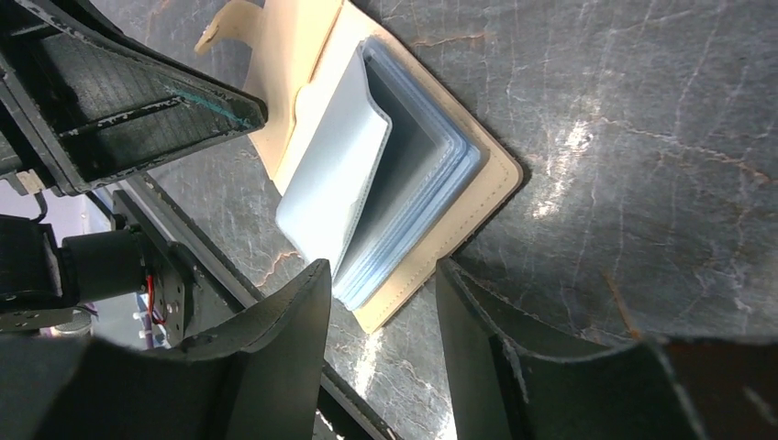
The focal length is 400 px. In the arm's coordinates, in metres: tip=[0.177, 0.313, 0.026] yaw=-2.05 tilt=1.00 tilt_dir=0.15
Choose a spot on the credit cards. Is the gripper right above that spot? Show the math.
Credit cards: at (404, 197)
Going straight down, the gripper lands at: (405, 261)
Offset right in the picture ≈ 0.005 m
Offset up in the picture ≈ 0.026 m
Picture right, in the arm's axes = (cos(yaw), sin(yaw)) = (cos(-2.05), sin(-2.05)) = (-0.461, -0.887)
Picture up, in the arm's axes = (-sin(yaw), cos(yaw)) = (0.887, -0.461)
Move = offset right × picture right + offset up × picture up = 0.005 × (-0.461, -0.887) + 0.026 × (0.887, -0.461) = (0.021, -0.016) m
New position = tip + move = (0.177, 0.313) + (0.021, -0.016) = (0.198, 0.297) m
Length of the move = √(0.021² + (-0.016)²) = 0.026 m
Lined up (within 0.02 m)? 0.026 ≥ 0.02, so no
